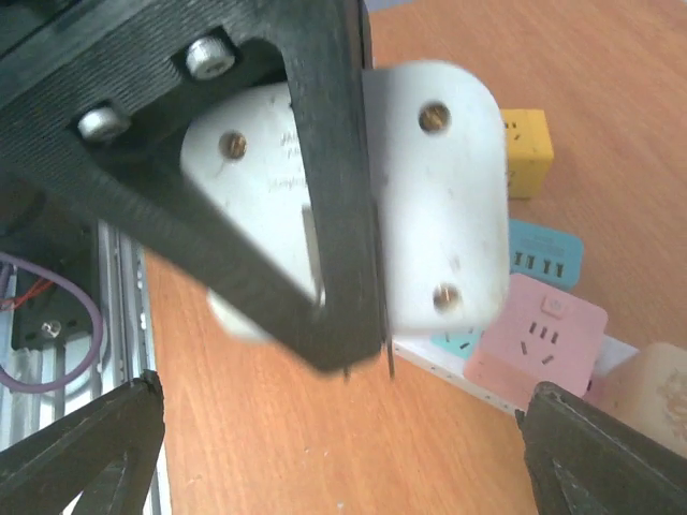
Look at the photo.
- In a camera coordinate system whose z axis points into the scene, would the rounded white plug near (x=440, y=193) sit at a lower z than the pink-and-teal socket strip near (x=542, y=338)?
A. no
B. yes
- B.
- Which of the pink-and-teal socket strip near (x=542, y=338) or the rounded white plug near (x=440, y=193) survives longer if the picture is cropped downward from its top?
A. the pink-and-teal socket strip
B. the rounded white plug
- A.
- Which of the rounded white plug near (x=440, y=193) or the pink-and-teal socket strip near (x=542, y=338) sits with a smaller gap to the image's lower border?
A. the rounded white plug
B. the pink-and-teal socket strip
- B.
- If you covered the half of the photo that does show the pink-and-teal socket strip near (x=542, y=338), which half would stay visible, right or left?
A. right
B. left
- B.
- Suppose one were moved onto the camera's line of sight to the other, both keeping their distances. Which of the rounded white plug near (x=440, y=193) or the pink-and-teal socket strip near (x=542, y=338) would do the blocking?
A. the rounded white plug
B. the pink-and-teal socket strip
- A.
